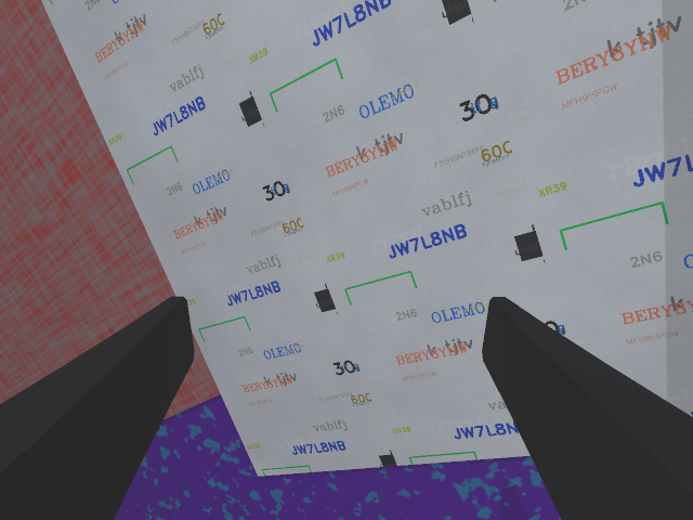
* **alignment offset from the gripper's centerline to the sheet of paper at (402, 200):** 23 mm to the right; 19 mm up
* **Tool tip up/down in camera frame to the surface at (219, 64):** up
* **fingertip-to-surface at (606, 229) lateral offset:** 84 mm to the right
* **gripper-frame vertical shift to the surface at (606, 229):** 14 mm up
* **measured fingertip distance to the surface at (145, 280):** 135 mm
